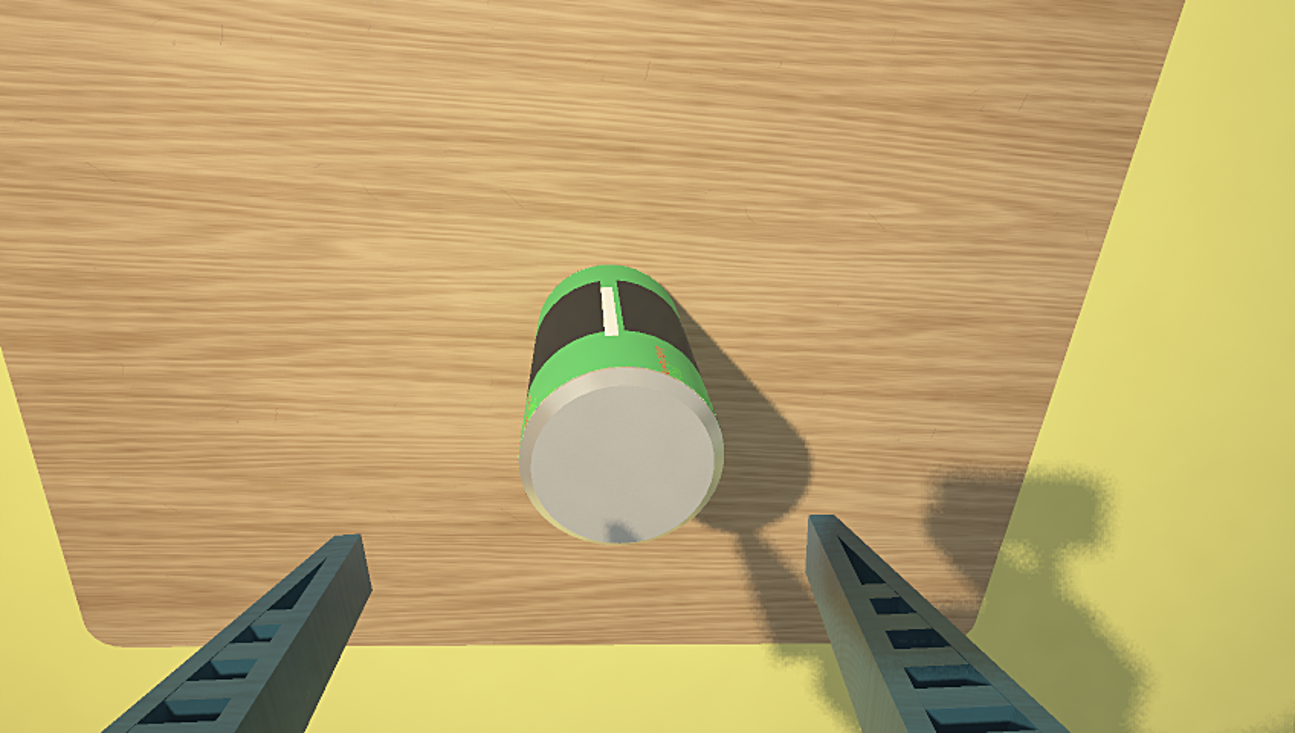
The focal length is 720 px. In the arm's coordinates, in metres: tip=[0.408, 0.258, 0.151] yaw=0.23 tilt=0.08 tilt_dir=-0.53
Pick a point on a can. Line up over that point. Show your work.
Can: at (616, 413)
Spot straight below the gripper: (582, 252)
Offset right in the image ≈ 0.008 m
Offset up in the image ≈ -0.017 m
Image right, in the arm's axes = (cos(yaw), sin(yaw)) = (cos(0.23), sin(0.23)) = (0.974, 0.228)
Image up, in the arm's axes = (-sin(yaw), cos(yaw)) = (-0.228, 0.974)
Move = offset right × image right + offset up × image up = 0.008 × (0.974, 0.228) + (-0.017) × (-0.228, 0.974) = (0.012, -0.015) m
Goal = tip + move = (0.408, 0.258) + (0.012, -0.015) = (0.420, 0.243) m
Length of the move = √(0.012² + (-0.015)²) = 0.019 m
Lined up already (within 0.02 m)? 0.019 < 0.02, so yes
